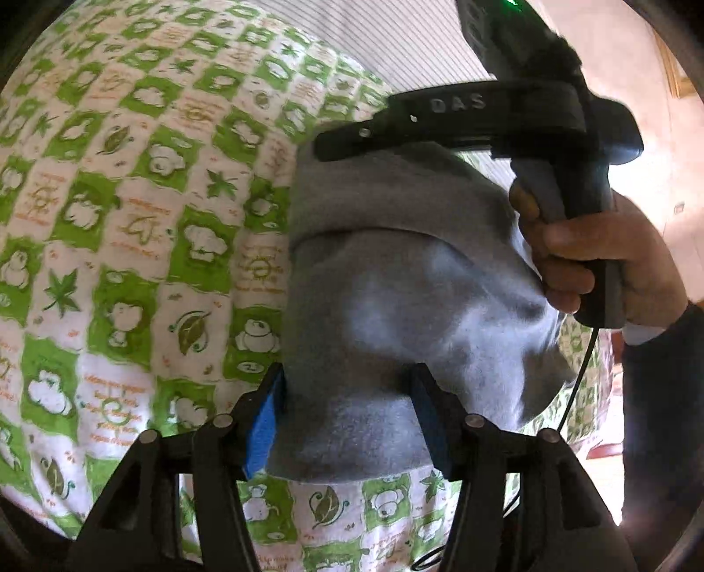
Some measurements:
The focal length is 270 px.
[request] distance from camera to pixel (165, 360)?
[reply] 10cm
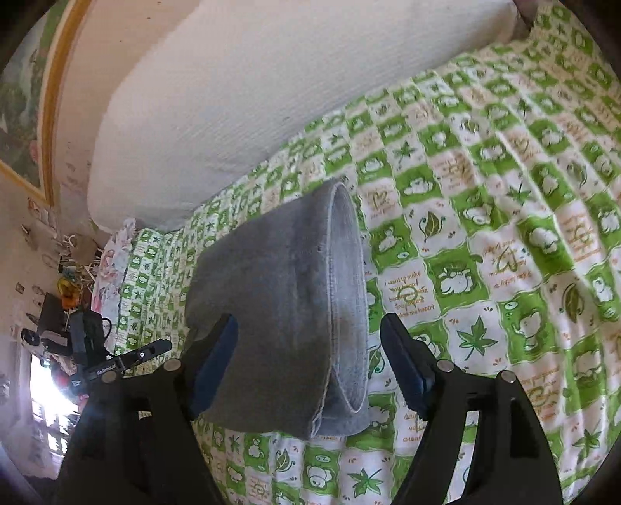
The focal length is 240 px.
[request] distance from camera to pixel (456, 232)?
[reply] 16cm
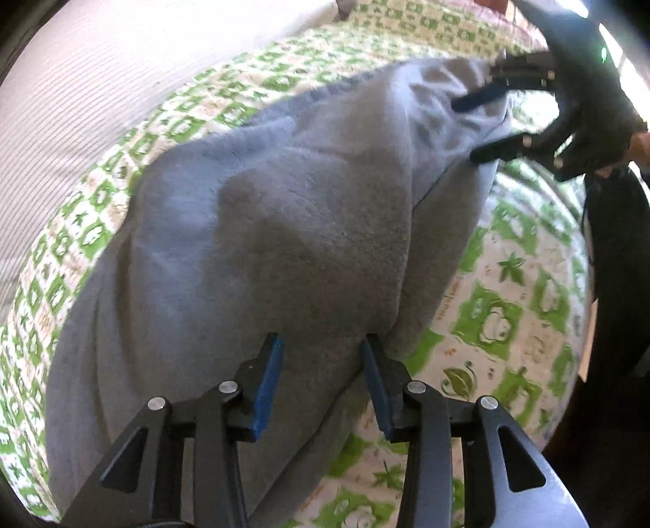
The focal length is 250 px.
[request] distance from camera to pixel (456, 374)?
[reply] 21cm
